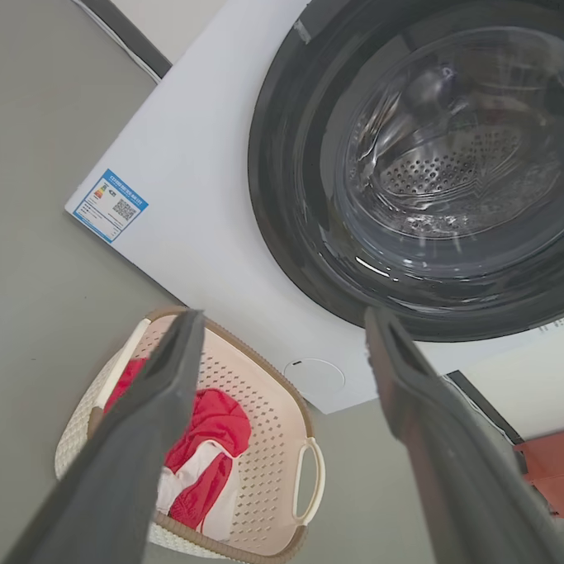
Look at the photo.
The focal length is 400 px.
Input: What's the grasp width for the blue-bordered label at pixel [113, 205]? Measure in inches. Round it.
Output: 3
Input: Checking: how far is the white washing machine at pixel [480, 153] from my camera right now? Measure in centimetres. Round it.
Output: 51
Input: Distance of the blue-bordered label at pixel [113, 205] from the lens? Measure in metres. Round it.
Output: 0.65
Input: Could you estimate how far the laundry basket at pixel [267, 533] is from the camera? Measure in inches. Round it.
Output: 21
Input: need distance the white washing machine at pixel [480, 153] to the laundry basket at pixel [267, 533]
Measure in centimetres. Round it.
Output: 56
